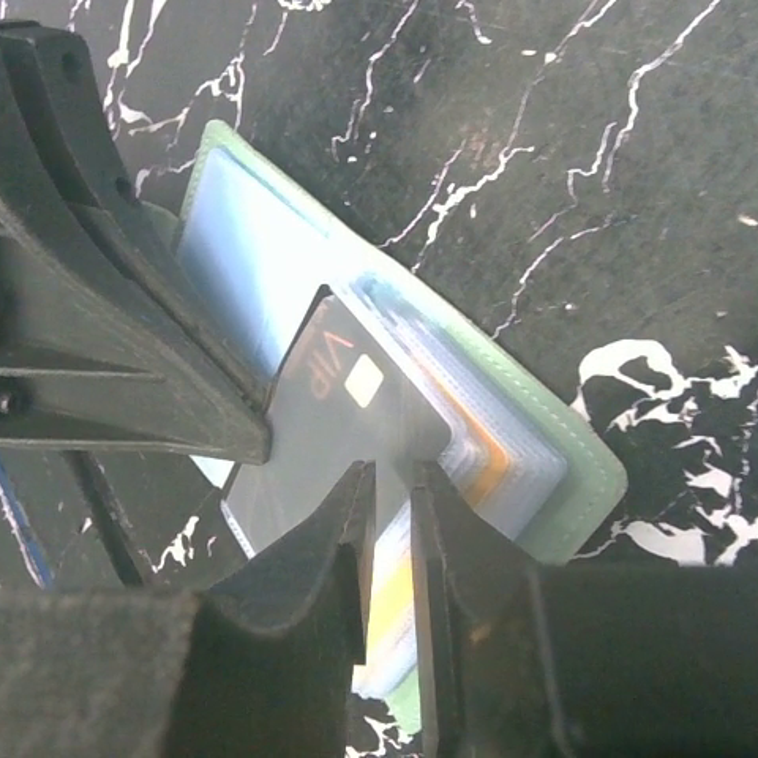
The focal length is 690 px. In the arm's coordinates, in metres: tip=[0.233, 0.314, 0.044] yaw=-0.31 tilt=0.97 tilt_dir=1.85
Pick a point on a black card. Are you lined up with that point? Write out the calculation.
Black card: pixel (351, 411)
Going straight down, the gripper lands at: (467, 450)
Offset right in the image ~ -0.020 m
Offset up in the image ~ 0.010 m
Image right, in the arm's axes = (cos(yaw), sin(yaw)) = (cos(-0.31), sin(-0.31)) = (0.952, -0.305)
Image up, in the arm's axes = (-sin(yaw), cos(yaw)) = (0.305, 0.952)
Move = offset right * image right + offset up * image up = -0.020 * (0.952, -0.305) + 0.010 * (0.305, 0.952) = (-0.016, 0.016) m
Target = tip + move = (0.233, 0.314) + (-0.016, 0.016) = (0.217, 0.330) m
Distance to move = sqrt((-0.016)**2 + 0.016**2) = 0.023 m
Lined up (within 0.02 m)? 0.023 >= 0.02, so no
